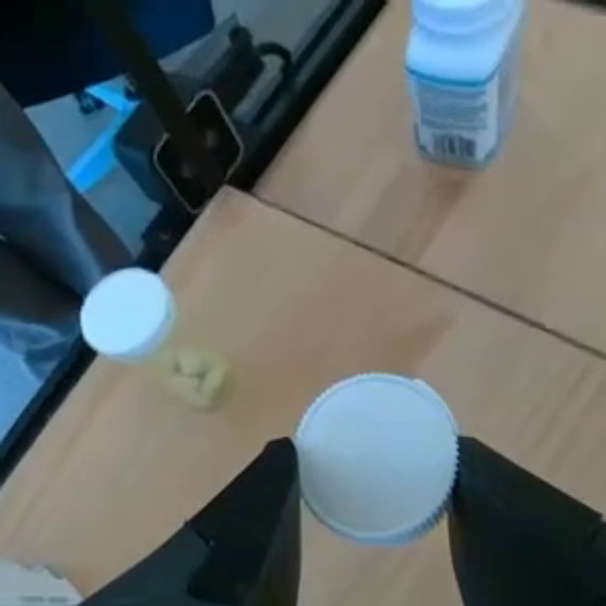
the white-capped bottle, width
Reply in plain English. Measured across, the white-capped bottle comes to 2.3 centimeters.
